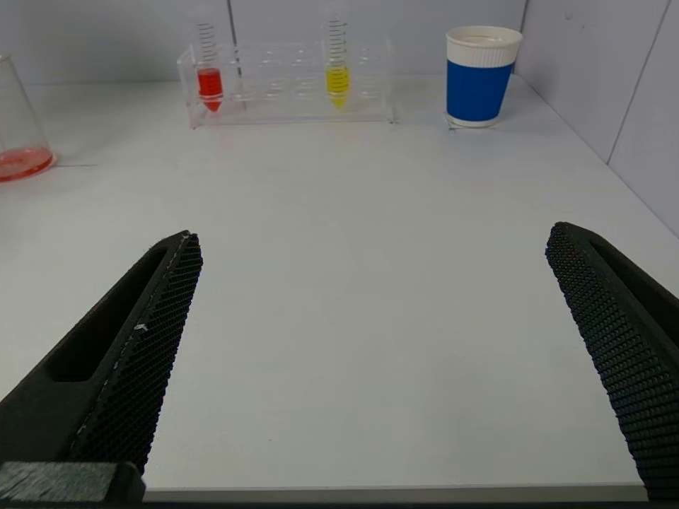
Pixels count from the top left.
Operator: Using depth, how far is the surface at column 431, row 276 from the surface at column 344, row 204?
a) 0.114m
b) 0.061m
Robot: a)
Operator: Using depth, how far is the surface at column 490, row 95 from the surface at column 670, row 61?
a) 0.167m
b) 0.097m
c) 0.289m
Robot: a)
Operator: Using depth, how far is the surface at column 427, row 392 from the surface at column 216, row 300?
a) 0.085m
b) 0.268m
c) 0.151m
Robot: c)
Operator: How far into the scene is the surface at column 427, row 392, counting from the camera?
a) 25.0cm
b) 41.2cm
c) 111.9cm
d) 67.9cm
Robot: a)
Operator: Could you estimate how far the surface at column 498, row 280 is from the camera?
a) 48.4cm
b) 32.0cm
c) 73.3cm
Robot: b)
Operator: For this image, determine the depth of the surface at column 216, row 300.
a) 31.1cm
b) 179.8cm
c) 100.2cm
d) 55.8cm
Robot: a)
